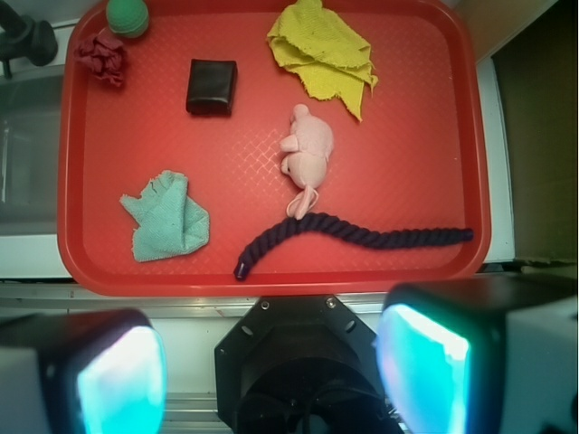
Q1. Let me know the depth of the black box. I need it in meters. Format: JSON
A1. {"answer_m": 0.259}

Q2. What is the depth value of the point at x=82, y=244, in meters? Format: JSON
A2. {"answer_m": 0.272}

Q3. Find the real distance, not the image one, between the point at x=418, y=175 and the point at x=345, y=129. I need it in meters. Format: JSON
A3. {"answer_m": 0.084}

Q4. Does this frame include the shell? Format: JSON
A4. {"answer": false}

